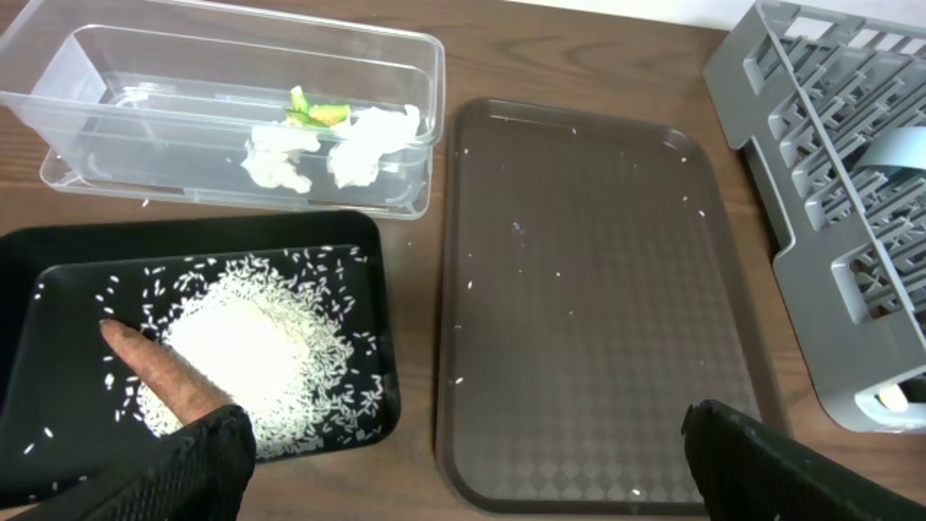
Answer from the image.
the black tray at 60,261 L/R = left
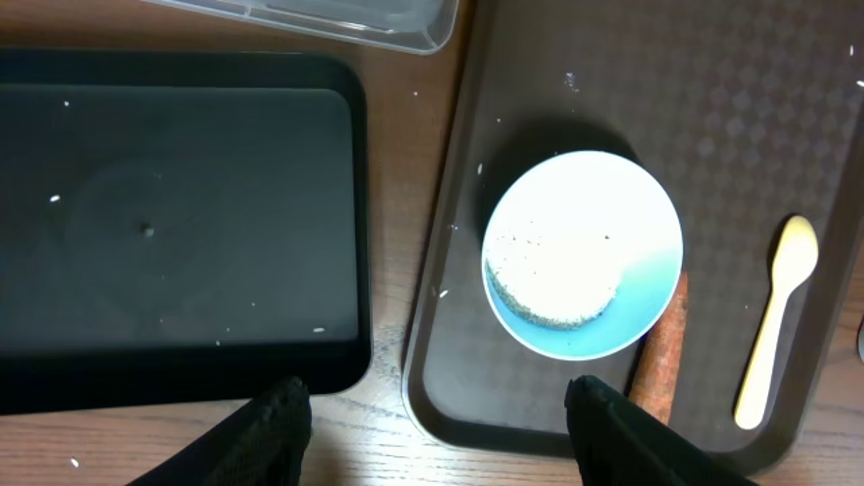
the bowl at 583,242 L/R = right
